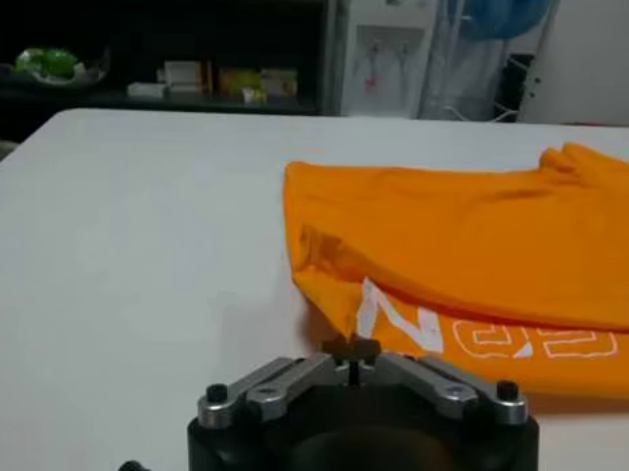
Checking: how far is pixel 98,103 from my camera right now? -> 1.60 m
does pixel 562,83 exceed 0.89 m in distance from the camera -> yes
Estimate the true distance between pixel 403,96 and pixel 562,83. -> 0.91 m
